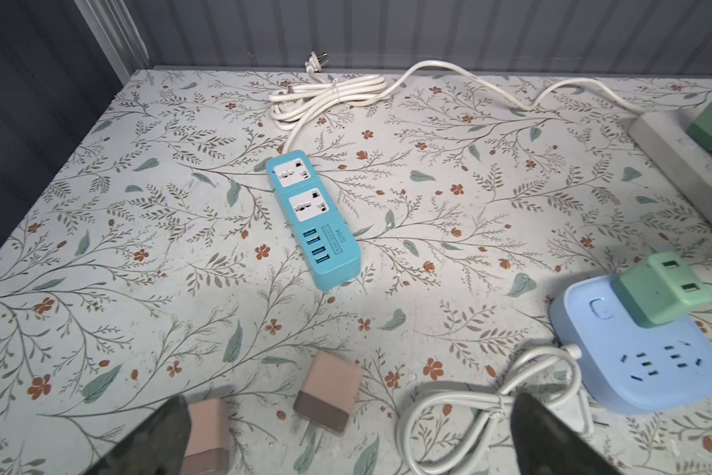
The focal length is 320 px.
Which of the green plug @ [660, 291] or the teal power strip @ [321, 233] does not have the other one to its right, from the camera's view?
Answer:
the green plug
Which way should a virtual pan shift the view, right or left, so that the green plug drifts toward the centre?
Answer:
right
